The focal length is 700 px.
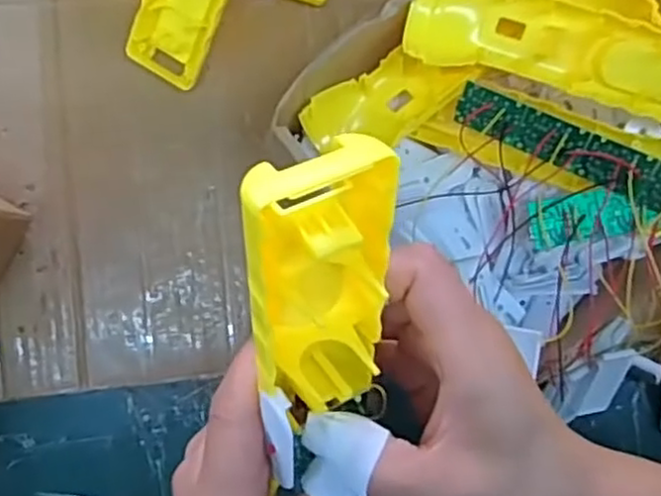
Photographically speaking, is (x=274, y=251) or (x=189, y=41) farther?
(x=189, y=41)

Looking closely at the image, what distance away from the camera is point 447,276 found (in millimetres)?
235

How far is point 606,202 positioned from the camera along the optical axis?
1.231 ft

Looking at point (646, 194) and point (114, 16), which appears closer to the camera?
point (646, 194)

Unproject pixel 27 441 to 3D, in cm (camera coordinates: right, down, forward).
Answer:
(-17.6, 11.2, 39.9)

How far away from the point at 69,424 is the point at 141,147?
166mm

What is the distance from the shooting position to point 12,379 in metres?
0.398

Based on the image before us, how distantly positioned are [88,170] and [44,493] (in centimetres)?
19.0

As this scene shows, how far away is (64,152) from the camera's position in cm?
41.0

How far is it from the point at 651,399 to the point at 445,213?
0.177 meters

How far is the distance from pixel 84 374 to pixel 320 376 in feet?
0.714

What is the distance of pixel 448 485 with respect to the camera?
0.224 m

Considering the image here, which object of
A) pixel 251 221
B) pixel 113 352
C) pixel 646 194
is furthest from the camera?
pixel 113 352

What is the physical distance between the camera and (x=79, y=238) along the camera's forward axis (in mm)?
406

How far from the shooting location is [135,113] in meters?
0.413

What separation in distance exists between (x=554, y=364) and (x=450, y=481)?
0.162 metres

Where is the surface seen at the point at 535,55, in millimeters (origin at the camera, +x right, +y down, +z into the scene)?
(106, -99, 373)

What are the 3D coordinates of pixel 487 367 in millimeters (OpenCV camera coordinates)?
(51, 39, 228)

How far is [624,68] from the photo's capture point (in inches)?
14.62

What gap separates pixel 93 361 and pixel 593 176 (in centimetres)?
29.6

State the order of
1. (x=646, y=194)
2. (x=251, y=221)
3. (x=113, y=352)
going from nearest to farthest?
(x=251, y=221) → (x=646, y=194) → (x=113, y=352)

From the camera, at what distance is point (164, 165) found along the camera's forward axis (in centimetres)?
41.2

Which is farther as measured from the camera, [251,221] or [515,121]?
[515,121]
